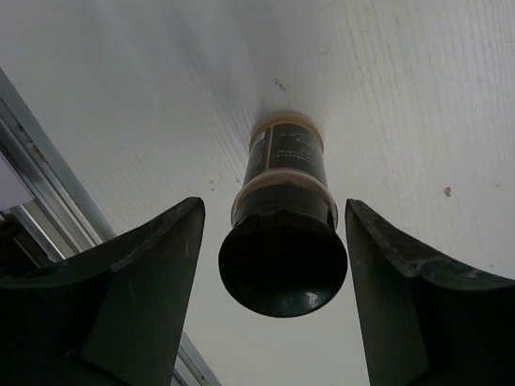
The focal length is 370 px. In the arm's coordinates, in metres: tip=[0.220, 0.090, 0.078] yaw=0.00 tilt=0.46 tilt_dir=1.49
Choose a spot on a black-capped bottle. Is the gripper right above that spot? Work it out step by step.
Black-capped bottle: pixel (284, 255)
Going straight down, the gripper lands at: (272, 206)
Error right in the picture ≈ 0.003 m
Error up in the picture ≈ 0.006 m (measured parallel to the ground, though from here the point appears below the landing spot)
Picture right, in the arm's axes = (cos(yaw), sin(yaw)) = (cos(0.00), sin(0.00)) = (1.000, 0.000)
Picture up, in the arm's axes = (-sin(yaw), cos(yaw)) = (0.000, 1.000)
Move = error right × picture right + error up × picture up = 0.003 × (1.000, 0.000) + 0.006 × (0.000, 1.000) = (0.003, 0.006) m
New position = tip + move = (0.220, 0.090) + (0.003, 0.006) = (0.223, 0.096) m
Distance to move = √(0.003² + 0.006²) = 0.007 m
Lined up (within 0.02 m)? 0.007 < 0.02, so yes
